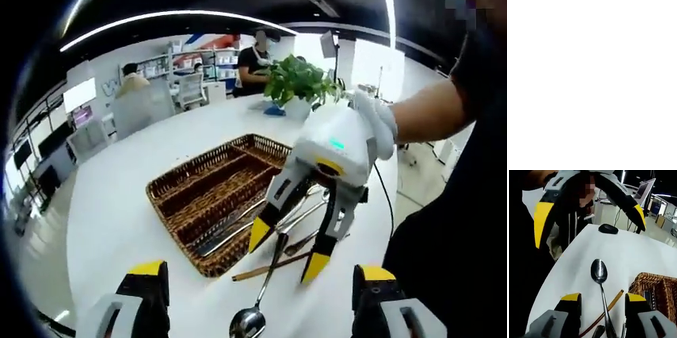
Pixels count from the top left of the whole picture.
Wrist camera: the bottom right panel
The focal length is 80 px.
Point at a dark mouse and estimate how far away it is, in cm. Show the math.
Pixel: (608, 228)
Endpoints: (598, 226), (618, 231)
Size in pixels = √((618 − 598)² + (231 − 226)²) = 21 px
True size ≈ 10.0 cm
Depth = focal length × true size / size in pixels = 80 × 10.0 / 21 = 38.1 cm
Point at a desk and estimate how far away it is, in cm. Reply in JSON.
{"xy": [635, 253], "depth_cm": 29.8}
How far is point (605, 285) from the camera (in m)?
0.191
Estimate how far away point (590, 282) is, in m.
0.192
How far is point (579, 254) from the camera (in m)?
0.260
